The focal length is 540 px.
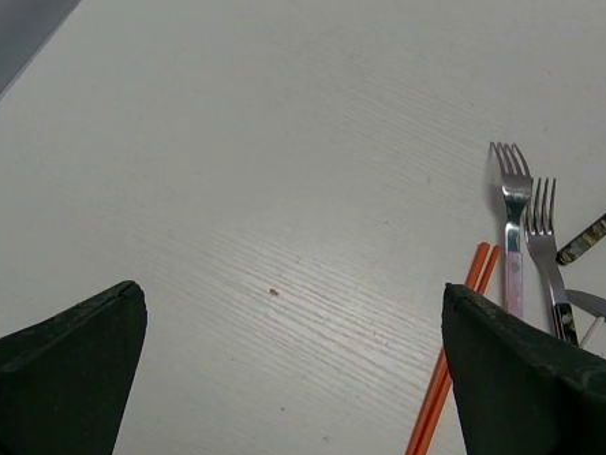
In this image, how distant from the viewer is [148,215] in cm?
39.0

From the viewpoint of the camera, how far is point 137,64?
0.430 metres

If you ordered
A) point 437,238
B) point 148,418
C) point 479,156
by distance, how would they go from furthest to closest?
point 479,156 → point 437,238 → point 148,418

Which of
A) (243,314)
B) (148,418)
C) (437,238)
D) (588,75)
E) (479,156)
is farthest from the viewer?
(588,75)

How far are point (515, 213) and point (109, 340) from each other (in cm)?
35.9

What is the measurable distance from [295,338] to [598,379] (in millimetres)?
301

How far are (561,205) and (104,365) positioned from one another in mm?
403

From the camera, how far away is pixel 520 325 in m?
0.108

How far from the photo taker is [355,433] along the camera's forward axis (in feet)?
1.165

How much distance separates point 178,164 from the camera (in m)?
0.405

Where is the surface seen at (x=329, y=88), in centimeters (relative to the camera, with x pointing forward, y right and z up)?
(44.1, 2.2, 11.4)

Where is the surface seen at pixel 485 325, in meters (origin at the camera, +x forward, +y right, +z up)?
(0.112, 0.038, -0.021)

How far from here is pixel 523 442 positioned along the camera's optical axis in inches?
3.62

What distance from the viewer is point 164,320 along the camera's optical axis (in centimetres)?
36.6

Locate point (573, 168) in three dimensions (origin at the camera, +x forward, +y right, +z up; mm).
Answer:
(442, 226, 49)

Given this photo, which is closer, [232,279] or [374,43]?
[232,279]

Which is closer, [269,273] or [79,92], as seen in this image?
[269,273]

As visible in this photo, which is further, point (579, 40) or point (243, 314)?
point (579, 40)

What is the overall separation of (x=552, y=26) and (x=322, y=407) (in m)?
0.396

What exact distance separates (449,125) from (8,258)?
34.9 cm

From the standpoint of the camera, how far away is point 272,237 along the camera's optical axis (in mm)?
394

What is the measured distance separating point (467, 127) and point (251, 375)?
0.263 m

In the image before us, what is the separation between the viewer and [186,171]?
1.327ft
